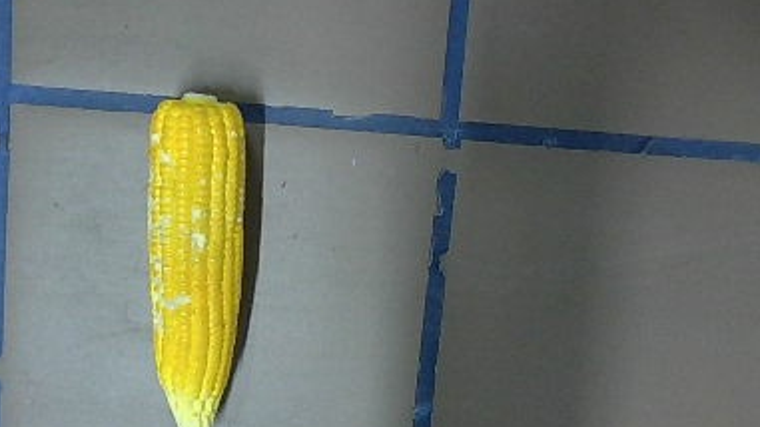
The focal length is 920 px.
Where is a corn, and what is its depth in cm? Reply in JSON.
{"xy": [196, 132], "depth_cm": 46.2}
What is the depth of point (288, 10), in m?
0.478
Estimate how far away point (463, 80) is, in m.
0.481
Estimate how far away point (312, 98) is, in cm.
48.5
